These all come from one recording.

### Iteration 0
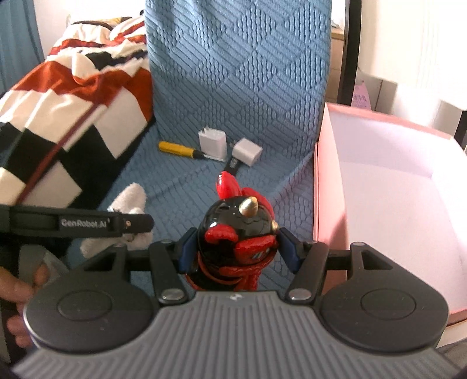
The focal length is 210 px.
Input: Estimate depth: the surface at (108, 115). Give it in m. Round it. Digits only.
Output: 0.35
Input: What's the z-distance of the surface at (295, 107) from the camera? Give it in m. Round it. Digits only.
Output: 0.37

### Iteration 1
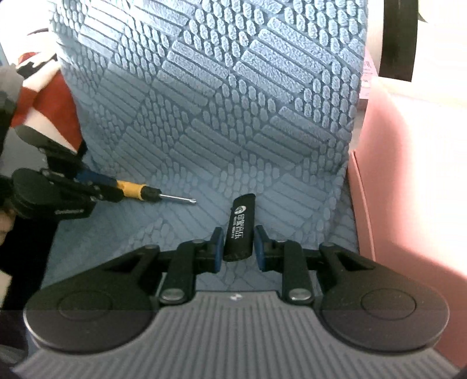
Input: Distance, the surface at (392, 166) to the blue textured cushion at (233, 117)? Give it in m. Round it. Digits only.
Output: 0.15
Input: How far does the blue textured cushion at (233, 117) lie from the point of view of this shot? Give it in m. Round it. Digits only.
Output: 0.21
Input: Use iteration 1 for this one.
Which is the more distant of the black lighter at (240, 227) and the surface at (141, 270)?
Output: black lighter at (240, 227)
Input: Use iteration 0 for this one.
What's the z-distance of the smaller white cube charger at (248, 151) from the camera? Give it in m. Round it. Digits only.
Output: 0.40
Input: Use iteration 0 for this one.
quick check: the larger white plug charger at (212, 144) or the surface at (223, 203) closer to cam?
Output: surface at (223, 203)
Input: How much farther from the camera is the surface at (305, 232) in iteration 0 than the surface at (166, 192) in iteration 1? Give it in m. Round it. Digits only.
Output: 0.05
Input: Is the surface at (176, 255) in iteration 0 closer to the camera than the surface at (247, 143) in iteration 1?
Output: yep
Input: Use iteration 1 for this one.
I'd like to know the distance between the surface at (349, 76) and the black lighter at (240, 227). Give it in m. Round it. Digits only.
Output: 0.16
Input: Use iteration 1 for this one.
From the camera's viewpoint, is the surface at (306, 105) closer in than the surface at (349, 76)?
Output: nope
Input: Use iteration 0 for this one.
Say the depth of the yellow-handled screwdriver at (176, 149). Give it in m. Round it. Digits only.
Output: 0.44
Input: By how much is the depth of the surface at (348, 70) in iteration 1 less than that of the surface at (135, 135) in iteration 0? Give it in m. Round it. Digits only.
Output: 0.28
